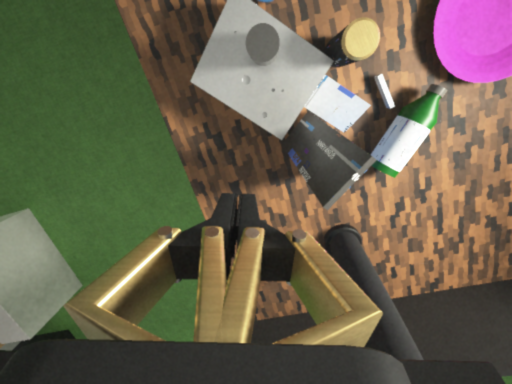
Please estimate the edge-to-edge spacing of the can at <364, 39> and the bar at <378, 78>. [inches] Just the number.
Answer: 2.3
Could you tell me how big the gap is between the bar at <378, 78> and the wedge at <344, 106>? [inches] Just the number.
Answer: 1.3
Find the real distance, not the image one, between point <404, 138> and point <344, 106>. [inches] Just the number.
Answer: 5.0
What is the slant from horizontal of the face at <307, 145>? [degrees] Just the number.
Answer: 77
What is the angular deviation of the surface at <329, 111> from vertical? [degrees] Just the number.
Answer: 65
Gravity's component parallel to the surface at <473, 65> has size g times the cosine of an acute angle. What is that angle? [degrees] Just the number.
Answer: 67
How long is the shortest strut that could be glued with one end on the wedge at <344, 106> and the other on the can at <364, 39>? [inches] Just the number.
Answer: 0.8
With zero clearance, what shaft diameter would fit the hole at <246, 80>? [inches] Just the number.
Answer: 0.6
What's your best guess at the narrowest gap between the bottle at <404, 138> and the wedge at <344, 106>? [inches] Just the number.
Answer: 2.3
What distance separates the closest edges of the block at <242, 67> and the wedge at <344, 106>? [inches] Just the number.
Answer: 0.3
